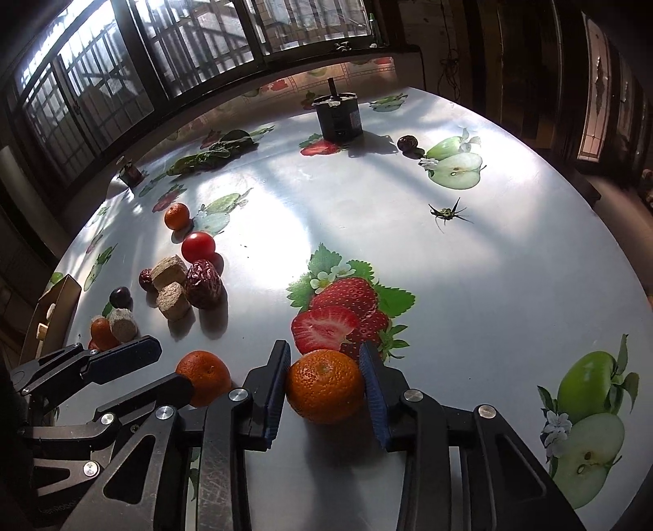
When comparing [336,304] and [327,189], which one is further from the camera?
[327,189]

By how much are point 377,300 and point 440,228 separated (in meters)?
0.077

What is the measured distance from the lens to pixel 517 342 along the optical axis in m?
0.106

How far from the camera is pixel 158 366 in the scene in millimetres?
157

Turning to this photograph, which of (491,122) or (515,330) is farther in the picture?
(491,122)

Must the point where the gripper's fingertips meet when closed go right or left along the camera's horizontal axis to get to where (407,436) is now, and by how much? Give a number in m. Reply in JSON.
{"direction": "right", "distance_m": 0.025}

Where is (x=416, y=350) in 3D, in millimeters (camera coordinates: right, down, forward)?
(50, 36, 124)

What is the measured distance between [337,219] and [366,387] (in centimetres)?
14.0

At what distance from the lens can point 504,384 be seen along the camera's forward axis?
0.097m

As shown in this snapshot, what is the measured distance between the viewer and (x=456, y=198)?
0.600 feet

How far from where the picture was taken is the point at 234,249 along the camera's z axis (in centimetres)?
21.2

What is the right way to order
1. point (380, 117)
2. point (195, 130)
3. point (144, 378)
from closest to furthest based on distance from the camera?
point (144, 378) → point (380, 117) → point (195, 130)

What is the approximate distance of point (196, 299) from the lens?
0.539 feet

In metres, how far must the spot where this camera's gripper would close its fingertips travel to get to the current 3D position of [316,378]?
0.030

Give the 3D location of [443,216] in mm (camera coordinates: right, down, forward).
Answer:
(94, -51, 175)

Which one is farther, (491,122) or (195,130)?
(195,130)

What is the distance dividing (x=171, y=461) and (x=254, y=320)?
11.7cm

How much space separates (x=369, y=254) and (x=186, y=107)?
4.497 ft

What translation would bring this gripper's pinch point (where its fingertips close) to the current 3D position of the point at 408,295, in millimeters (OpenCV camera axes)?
(50, -28, 15)

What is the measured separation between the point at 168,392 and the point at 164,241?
229 mm

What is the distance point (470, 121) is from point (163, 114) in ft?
5.173

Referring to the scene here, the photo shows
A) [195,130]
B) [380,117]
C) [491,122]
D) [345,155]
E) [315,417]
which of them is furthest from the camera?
[195,130]

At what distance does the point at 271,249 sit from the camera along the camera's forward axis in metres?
0.199

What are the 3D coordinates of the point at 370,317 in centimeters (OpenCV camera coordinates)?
(2.8, 2.1, 14.2)

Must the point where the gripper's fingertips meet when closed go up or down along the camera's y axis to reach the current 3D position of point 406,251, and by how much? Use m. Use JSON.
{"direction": "up", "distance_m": 0.057}

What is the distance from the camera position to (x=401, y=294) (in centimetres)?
14.6

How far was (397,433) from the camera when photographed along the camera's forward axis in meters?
0.065
